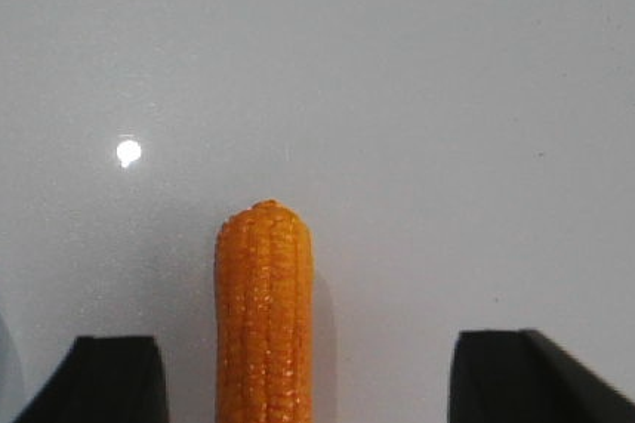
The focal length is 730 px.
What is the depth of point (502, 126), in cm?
38.4
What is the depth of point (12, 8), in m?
0.422
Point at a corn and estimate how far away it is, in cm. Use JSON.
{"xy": [262, 246], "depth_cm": 30.8}
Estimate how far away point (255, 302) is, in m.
0.297
